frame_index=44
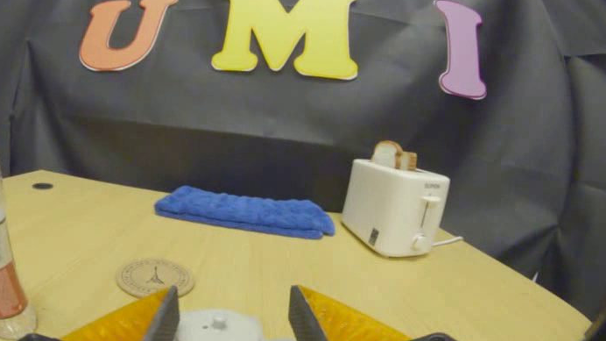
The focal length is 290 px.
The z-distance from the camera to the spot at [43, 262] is 212 mm.
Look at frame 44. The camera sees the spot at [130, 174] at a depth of 643 mm.
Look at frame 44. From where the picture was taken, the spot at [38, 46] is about 537 mm away.
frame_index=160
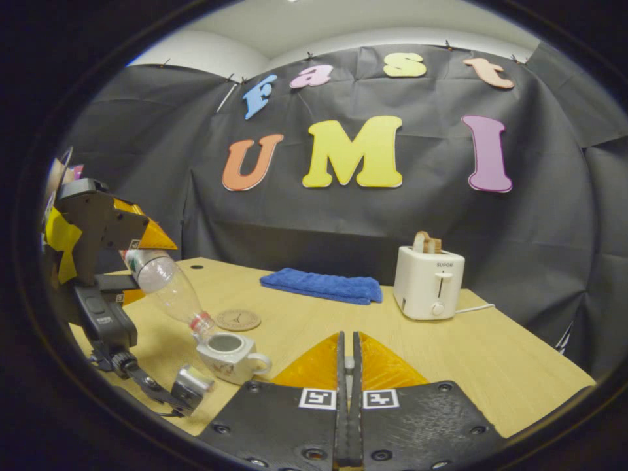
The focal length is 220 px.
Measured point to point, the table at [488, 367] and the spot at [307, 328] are 329 mm apart.
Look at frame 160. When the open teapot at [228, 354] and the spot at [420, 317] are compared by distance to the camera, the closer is the open teapot at [228, 354].
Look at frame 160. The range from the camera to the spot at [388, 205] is 607 mm.
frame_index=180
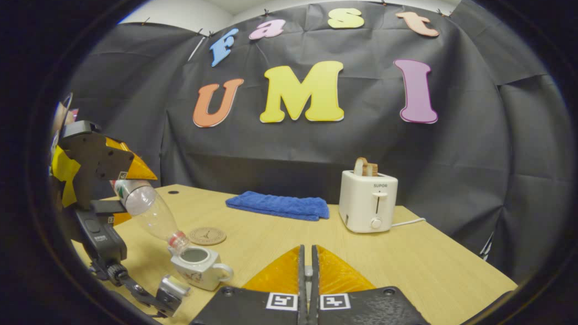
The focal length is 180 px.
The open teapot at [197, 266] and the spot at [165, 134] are 1124 mm apart.
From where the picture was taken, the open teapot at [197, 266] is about 161 mm away.
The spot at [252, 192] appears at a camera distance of 738 mm.
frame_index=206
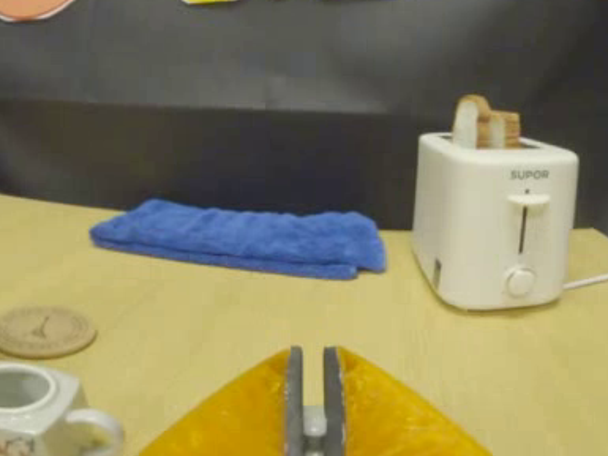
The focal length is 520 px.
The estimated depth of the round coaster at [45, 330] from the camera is 375 mm.
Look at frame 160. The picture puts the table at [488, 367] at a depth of 163 mm.
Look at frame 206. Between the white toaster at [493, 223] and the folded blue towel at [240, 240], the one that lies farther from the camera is the folded blue towel.
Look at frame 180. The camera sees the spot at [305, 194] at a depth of 679 mm.
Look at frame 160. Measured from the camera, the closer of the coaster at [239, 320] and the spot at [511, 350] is the spot at [511, 350].
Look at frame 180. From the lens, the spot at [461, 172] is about 415 mm away.
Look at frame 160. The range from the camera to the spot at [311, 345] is 302 mm.
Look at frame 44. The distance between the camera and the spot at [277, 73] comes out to 630 mm.
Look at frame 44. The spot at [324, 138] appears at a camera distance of 642 mm.
